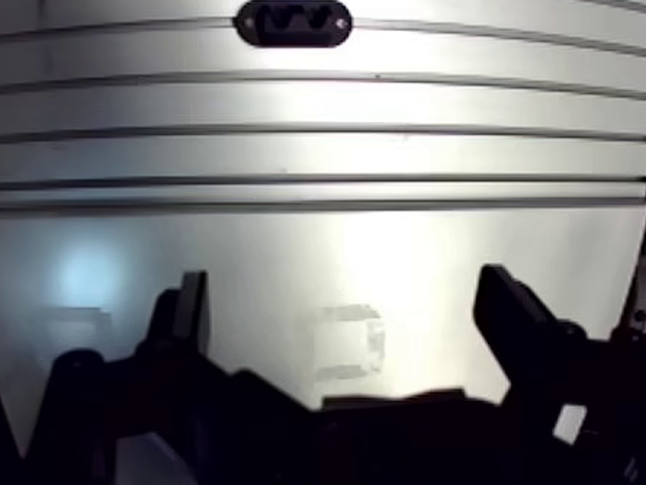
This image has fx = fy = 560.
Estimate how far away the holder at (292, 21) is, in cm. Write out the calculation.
Actual span ≈ 10.7 cm
Edges: (232, 22), (352, 22)
Span in pixels = 352 − 232 = 120 px
Distance from the camera = focal length × actual span ÷ span in pixels = 560 × 10.7 ÷ 120 = 49.9 cm
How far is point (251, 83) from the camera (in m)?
0.50
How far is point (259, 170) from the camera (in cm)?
53.5
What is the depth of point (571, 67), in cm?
49.4
